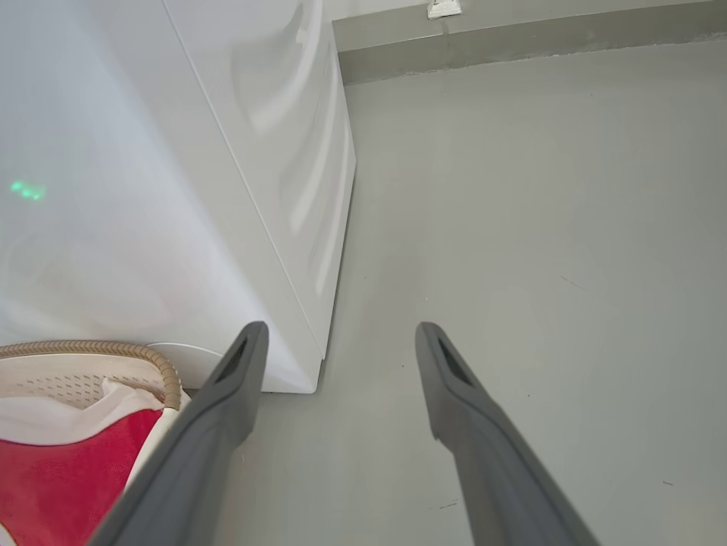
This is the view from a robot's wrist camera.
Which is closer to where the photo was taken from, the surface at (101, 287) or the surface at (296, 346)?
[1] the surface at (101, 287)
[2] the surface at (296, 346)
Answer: 1
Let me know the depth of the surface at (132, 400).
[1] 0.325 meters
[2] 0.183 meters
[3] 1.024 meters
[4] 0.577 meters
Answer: 1
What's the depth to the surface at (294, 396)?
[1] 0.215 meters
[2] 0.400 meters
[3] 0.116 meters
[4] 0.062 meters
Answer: 2
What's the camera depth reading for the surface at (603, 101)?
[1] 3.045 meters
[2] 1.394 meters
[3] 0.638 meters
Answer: 3
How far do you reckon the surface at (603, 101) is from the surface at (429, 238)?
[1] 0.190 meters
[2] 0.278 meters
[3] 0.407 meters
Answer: 3
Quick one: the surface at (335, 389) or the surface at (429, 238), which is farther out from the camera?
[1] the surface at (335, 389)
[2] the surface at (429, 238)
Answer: 2
